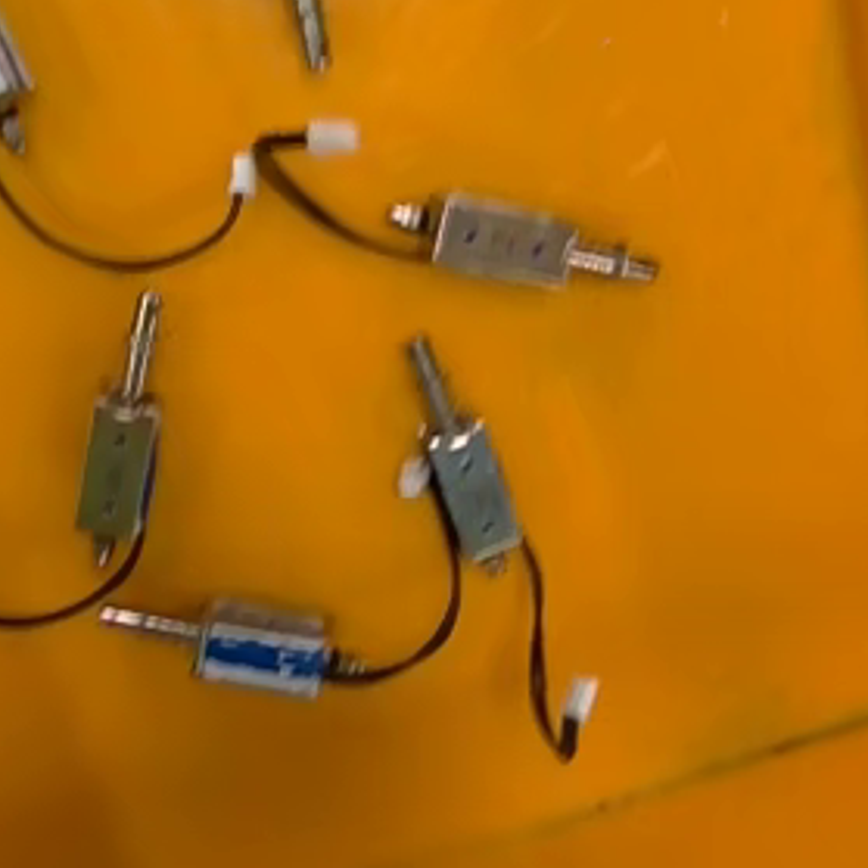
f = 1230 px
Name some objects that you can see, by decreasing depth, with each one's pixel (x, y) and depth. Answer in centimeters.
1. small metal solenoid: [238, 642]; 27.4 cm
2. small metal solenoid: [471, 483]; 27.1 cm
3. small metal solenoid: [126, 427]; 25.8 cm
4. small metal solenoid: [468, 234]; 25.8 cm

